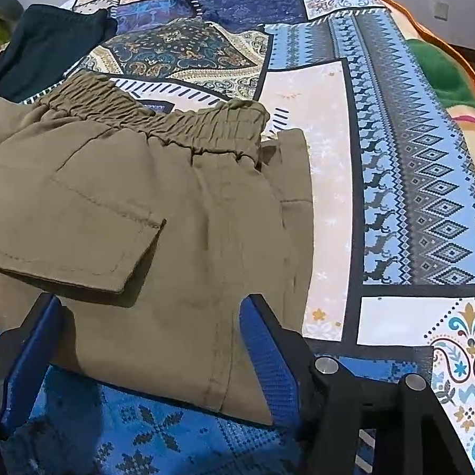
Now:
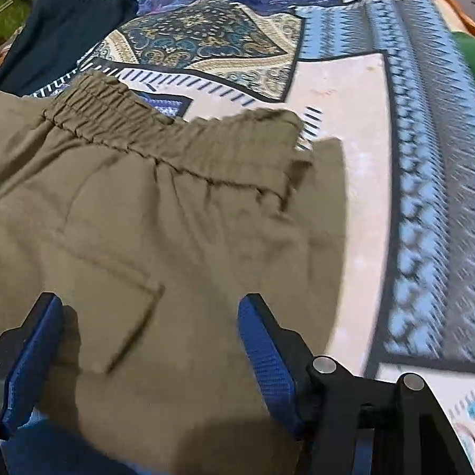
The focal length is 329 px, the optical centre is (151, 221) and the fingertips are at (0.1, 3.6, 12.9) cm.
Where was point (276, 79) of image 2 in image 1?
[247, 86]
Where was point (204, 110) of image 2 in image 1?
[184, 108]
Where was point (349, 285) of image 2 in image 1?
[322, 239]
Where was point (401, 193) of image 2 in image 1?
[362, 167]
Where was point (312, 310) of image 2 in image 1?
[294, 257]
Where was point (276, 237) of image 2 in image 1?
[254, 186]
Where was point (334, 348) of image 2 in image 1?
[317, 287]
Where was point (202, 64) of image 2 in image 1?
[181, 74]
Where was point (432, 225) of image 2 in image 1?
[390, 187]
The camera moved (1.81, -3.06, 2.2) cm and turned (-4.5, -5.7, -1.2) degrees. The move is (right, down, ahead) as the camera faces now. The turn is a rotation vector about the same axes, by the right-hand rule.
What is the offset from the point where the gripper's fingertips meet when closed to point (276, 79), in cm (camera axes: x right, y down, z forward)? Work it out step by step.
Same point in image 1: (247, 86)
Lens distortion: too large to triangulate
Depth by eye: about 27.1 cm
Right of the camera: about 11.7 cm
Down from the camera: about -13.3 cm
From the fingertips = (right, down, depth) - fingertips = (11.7, -13.3, 27.1) - (0.1, 3.6, 12.9) = (11.6, -16.9, 14.2) cm
Between the fingers? no
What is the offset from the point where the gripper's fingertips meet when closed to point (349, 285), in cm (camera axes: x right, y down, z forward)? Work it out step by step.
Same point in image 1: (322, 239)
Lens distortion: too large to triangulate
Depth by eye: about 13.2 cm
Right of the camera: about 9.3 cm
Down from the camera: about 3.0 cm
From the fingertips = (right, down, depth) - fingertips = (9.3, 3.0, 13.2) - (0.1, 3.6, 12.9) = (9.2, -0.6, 0.3) cm
Between the fingers? no
